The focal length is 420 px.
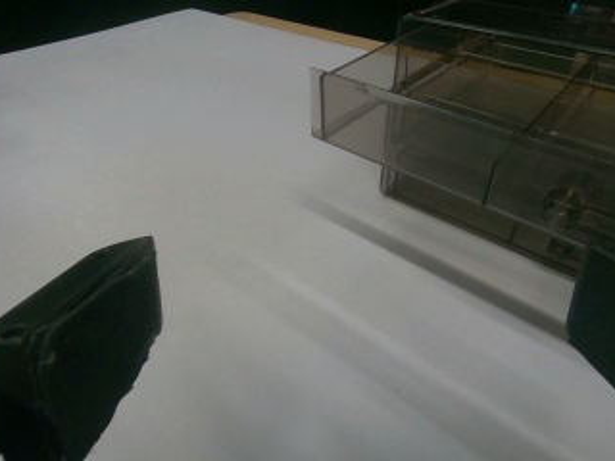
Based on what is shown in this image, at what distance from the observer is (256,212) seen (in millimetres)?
255

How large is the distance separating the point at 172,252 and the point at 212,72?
275 mm

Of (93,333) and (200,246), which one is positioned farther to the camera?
(200,246)

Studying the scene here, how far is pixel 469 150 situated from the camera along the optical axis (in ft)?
0.44

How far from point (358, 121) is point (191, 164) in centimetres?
17.2

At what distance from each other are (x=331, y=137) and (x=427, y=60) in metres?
0.07

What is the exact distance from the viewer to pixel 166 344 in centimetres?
18.4

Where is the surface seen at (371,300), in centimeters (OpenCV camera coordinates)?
(3.1, 3.4, 20.1)

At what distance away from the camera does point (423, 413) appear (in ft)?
0.52

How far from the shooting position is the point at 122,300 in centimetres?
7.4

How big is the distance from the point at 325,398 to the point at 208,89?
0.33 metres

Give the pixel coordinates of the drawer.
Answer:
(510,123)

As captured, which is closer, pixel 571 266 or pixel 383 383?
pixel 383 383

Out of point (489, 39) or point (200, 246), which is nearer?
point (489, 39)

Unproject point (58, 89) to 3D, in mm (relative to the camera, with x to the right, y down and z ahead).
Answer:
(-239, -136, 407)

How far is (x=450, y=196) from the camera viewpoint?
0.754 ft

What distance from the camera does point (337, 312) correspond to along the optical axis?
196mm

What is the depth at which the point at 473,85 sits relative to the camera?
19.8 cm
